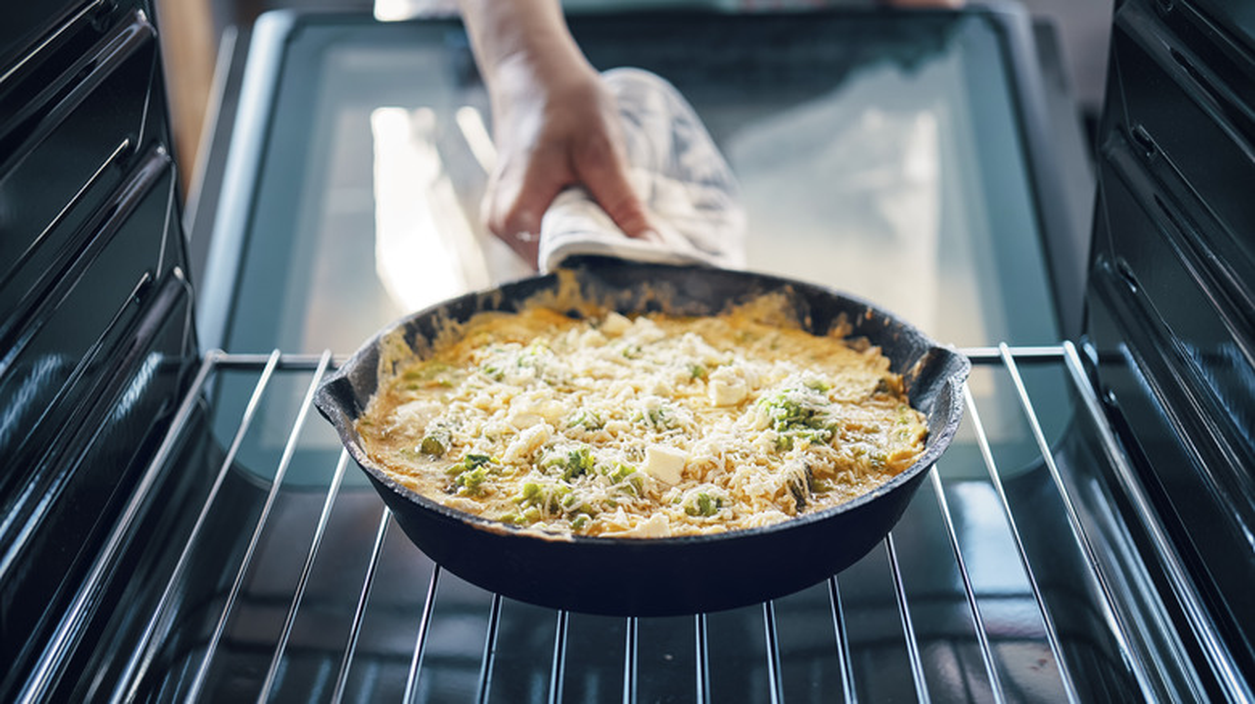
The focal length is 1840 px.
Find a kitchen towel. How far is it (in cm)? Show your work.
Pixel: (660, 185)
Edge pixels: (621, 257), (694, 111)
Apparent size = √((694 - 621)² + (257 - 111)²) = 163 px
True size ≈ 9.3 cm
Depth = focal length × true size / apparent size = 1840 × 9.3 / 163 = 105.0 cm
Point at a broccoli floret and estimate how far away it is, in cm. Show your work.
Pixel: (800, 413)
Edge pixels: (774, 429), (826, 397)
Apparent size = √((826 - 774)² + (429 - 397)²) = 61 px
True size ≈ 2.7 cm
Depth = focal length × true size / apparent size = 1840 × 2.7 / 61 = 81.4 cm
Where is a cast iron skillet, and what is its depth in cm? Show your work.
Pixel: (658, 558)
Edge pixels: (378, 486), (953, 433)
Apparent size = √((953 - 378)² + (486 - 433)²) = 577 px
True size ≈ 22.7 cm
Depth = focal length × true size / apparent size = 1840 × 22.7 / 577 = 72.4 cm
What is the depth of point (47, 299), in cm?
73.2
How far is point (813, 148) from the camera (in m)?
1.115
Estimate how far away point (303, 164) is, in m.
1.086
